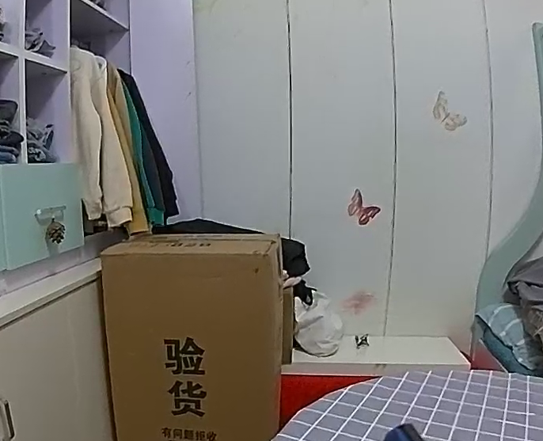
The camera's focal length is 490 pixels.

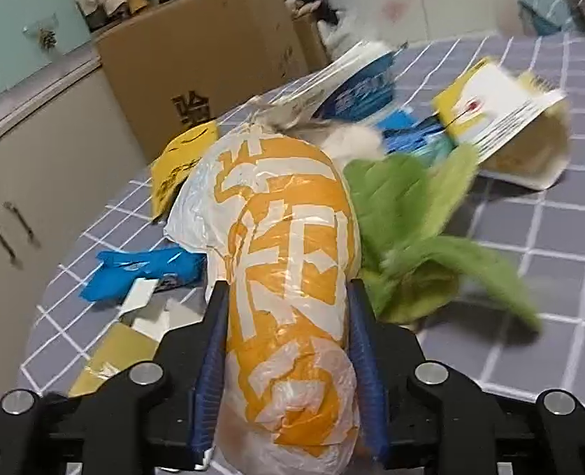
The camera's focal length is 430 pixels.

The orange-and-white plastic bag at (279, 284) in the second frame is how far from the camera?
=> 0.11 m.
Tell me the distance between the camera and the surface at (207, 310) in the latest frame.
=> 0.11 m.
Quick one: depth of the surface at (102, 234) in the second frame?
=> 0.34 m.
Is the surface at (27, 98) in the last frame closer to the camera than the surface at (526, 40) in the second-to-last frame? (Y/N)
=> Y.
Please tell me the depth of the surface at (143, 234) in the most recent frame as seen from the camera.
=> 0.32 m.
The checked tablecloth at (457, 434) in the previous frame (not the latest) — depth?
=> 0.53 m.
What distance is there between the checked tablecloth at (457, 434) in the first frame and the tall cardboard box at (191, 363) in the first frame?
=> 0.80 m.
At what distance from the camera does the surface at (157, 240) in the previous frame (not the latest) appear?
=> 1.37 m.
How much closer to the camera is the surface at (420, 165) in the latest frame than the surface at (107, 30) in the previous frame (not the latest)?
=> 1.52 m.
